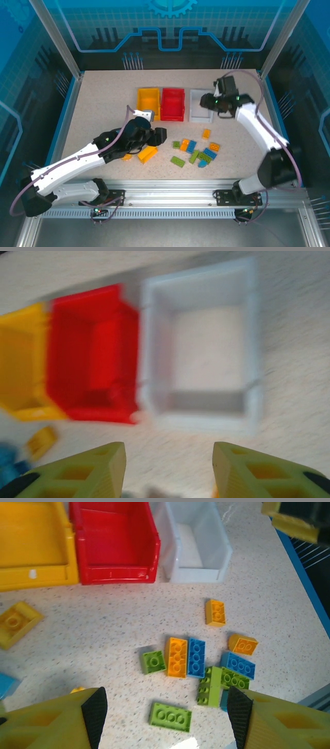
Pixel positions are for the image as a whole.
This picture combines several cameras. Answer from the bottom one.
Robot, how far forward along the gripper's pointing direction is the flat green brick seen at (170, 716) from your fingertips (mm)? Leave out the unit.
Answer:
139
